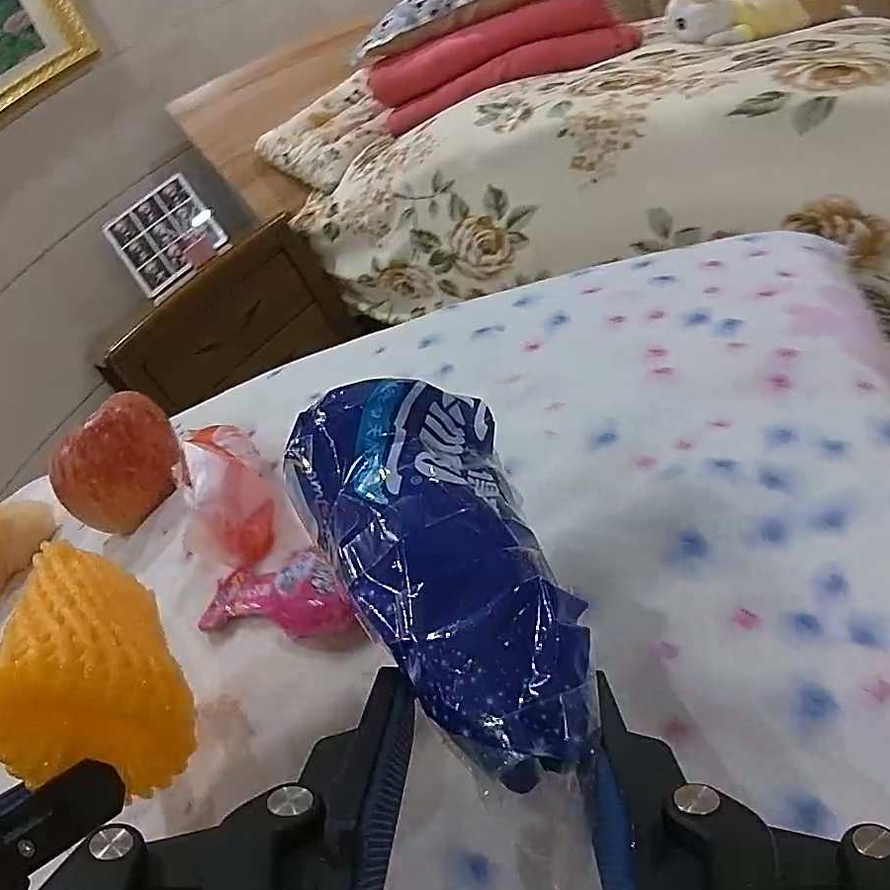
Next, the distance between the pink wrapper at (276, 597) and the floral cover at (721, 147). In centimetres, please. approx 74.4 centimeters
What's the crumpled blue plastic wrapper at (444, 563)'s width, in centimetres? Best guess: 3.7 centimeters.
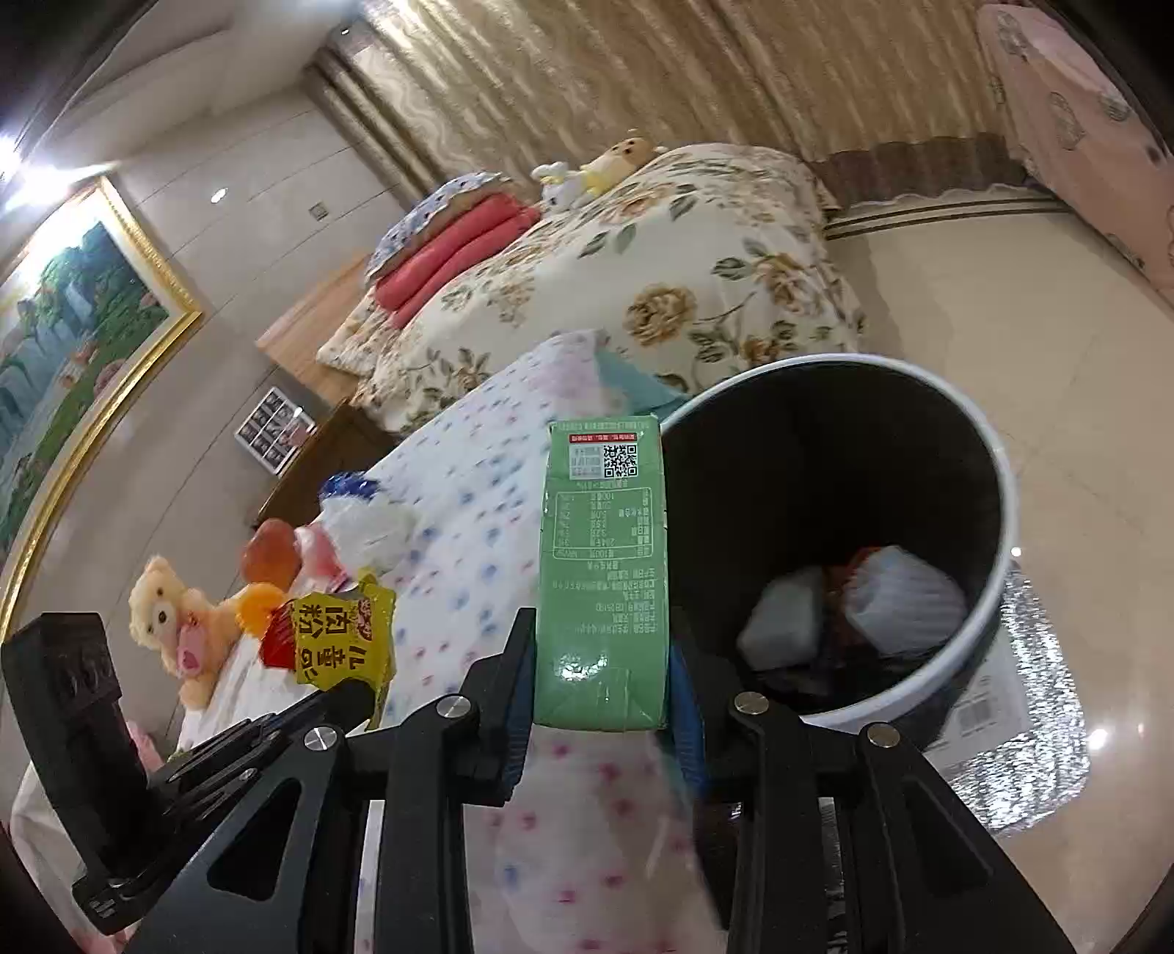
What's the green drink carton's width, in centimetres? Best guess: 3.2 centimeters.
